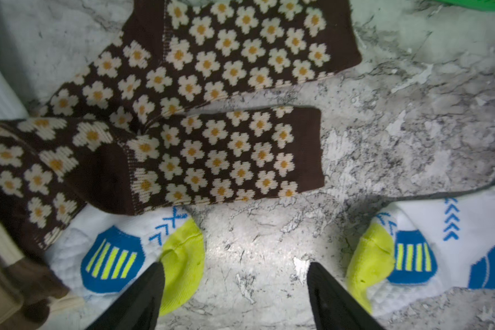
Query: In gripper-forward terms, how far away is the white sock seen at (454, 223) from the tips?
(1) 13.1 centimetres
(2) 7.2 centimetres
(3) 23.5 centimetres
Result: 2
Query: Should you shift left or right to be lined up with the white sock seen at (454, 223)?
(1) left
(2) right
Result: 2
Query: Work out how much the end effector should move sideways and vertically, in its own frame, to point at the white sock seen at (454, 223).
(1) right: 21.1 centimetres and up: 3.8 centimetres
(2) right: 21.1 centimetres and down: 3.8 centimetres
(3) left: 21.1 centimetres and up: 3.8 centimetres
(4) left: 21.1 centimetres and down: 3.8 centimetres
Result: 2
